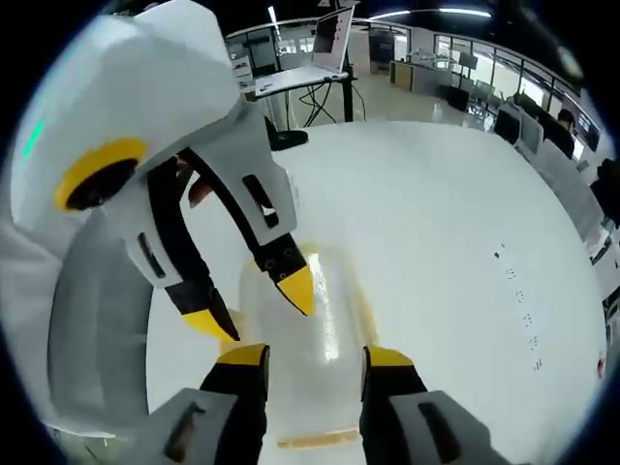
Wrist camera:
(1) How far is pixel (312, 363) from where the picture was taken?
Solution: I'd say 20.0 cm.
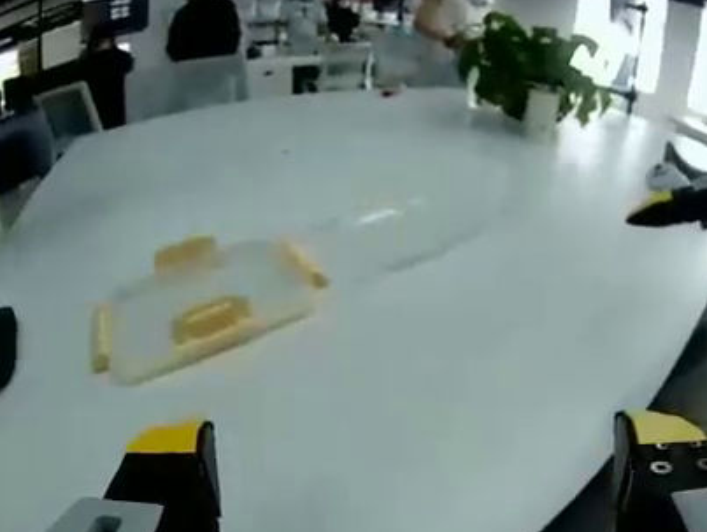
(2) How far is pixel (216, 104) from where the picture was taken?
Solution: I'd say 111.9 cm.
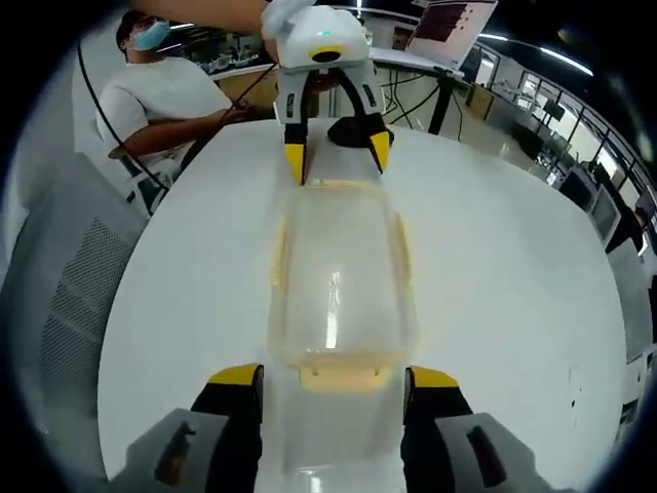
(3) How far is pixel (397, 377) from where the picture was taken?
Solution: I'd say 13.8 cm.
